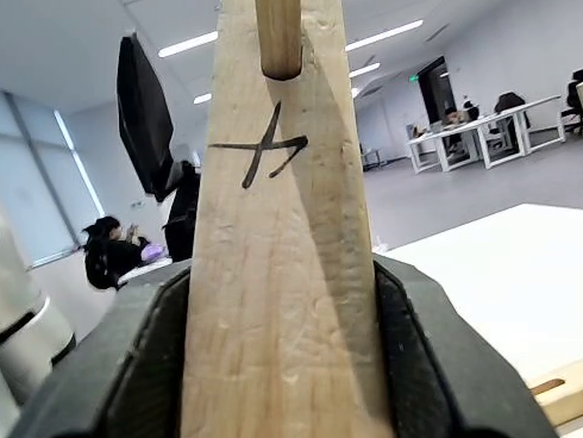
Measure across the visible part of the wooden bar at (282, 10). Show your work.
Physical size ≈ 1.1 cm
Opposite edges: (256, 10), (301, 10)
Size in pixels = 301 - 256 = 45 px
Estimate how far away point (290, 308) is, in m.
0.076
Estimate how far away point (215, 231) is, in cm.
8.5
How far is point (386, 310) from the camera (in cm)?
7.5
